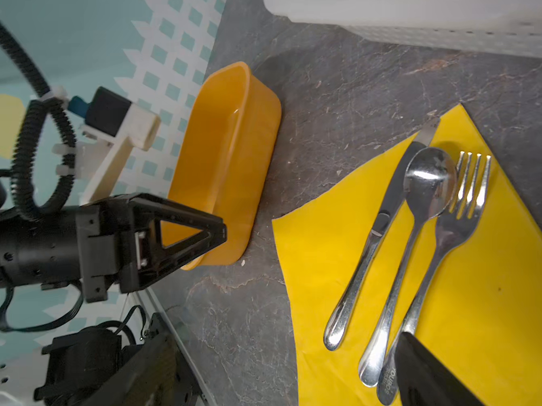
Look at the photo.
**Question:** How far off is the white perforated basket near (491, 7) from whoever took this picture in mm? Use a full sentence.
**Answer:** The distance between the camera and the white perforated basket near (491, 7) comes out to 88 millimetres.

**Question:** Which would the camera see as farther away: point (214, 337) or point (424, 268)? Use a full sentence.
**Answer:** In this photo, of point (214, 337) and point (424, 268), the more distant one is point (214, 337).

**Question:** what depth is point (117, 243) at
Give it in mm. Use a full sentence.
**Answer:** Looking through the camera, point (117, 243) is about 204 millimetres away.

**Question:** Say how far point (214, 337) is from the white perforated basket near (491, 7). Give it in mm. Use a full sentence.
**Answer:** Measured in 3D, the distance from point (214, 337) to the white perforated basket near (491, 7) is 386 millimetres.

